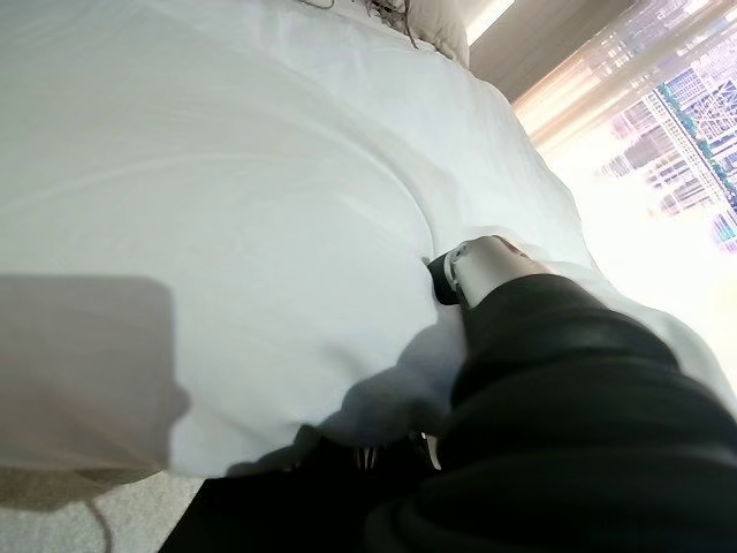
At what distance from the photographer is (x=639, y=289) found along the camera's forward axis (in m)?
2.350

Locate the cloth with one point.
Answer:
[288, 230]
